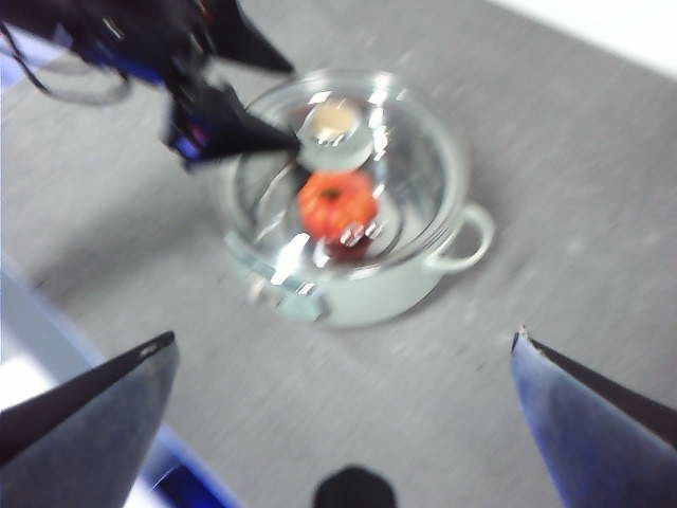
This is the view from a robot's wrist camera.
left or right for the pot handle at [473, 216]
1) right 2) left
1
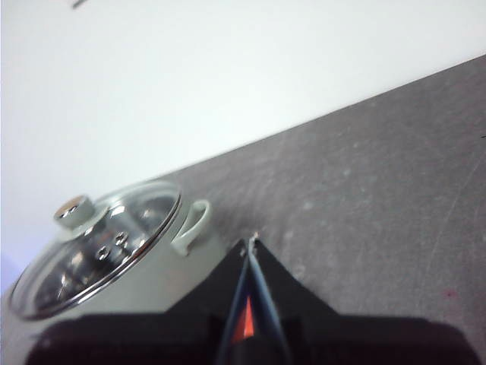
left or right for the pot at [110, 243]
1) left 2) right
1
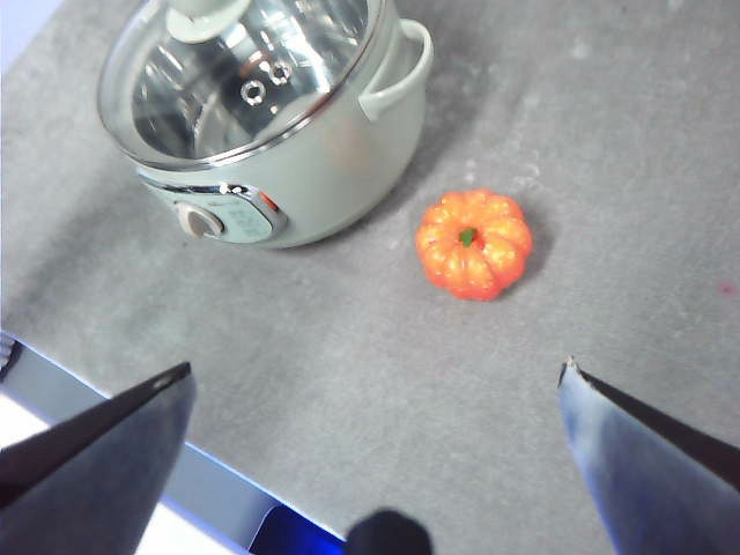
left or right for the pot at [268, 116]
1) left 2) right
1
